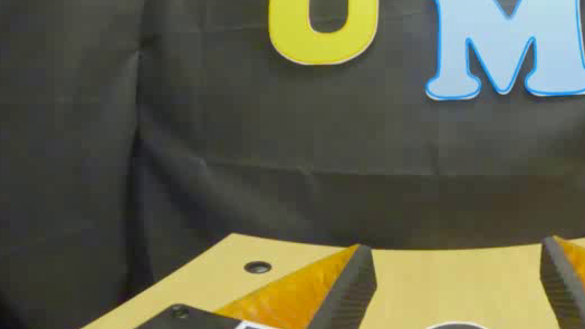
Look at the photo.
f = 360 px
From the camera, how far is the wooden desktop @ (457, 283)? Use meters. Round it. Approx. 0.60 meters
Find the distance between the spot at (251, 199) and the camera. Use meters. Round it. Approx. 1.01 meters
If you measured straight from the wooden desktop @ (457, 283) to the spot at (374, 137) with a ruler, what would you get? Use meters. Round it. Approx. 0.41 meters
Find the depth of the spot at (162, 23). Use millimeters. Approx. 1041 millimeters
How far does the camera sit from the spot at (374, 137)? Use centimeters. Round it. Approx. 81 centimeters
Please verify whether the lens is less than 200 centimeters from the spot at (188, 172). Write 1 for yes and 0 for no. 1
